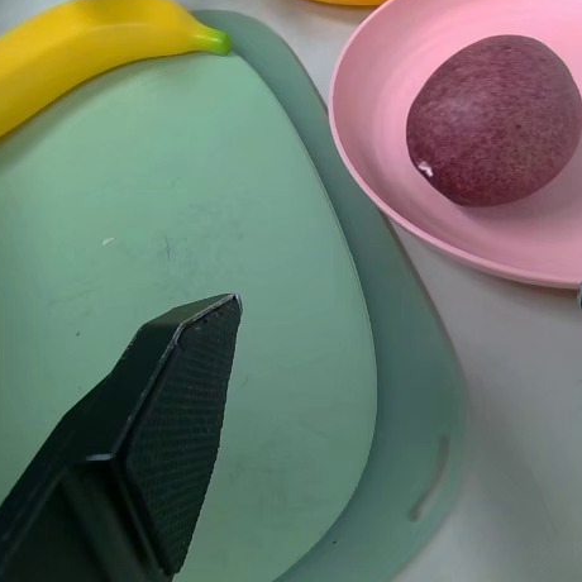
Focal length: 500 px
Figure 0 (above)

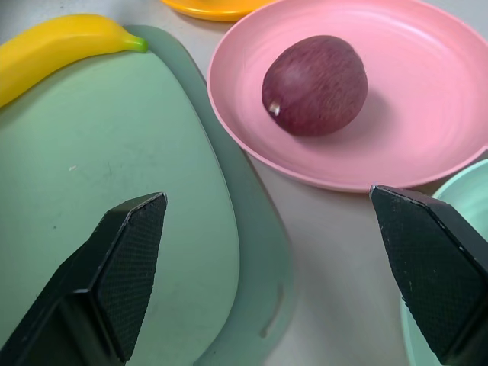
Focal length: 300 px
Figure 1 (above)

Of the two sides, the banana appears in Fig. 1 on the left.
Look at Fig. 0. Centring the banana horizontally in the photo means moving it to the right.
